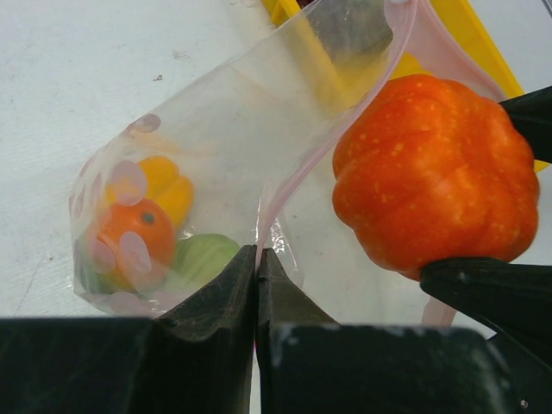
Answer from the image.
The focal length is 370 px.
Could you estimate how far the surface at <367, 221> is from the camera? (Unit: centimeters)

Approx. 13 centimeters.

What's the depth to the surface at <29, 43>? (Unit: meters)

Approx. 0.38 meters.

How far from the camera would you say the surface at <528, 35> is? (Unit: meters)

Approx. 0.59 meters.

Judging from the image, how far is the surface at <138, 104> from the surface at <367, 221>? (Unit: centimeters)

Approx. 34 centimeters.

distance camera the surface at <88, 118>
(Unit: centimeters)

Approx. 37 centimeters.

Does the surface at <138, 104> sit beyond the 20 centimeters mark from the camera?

Yes.

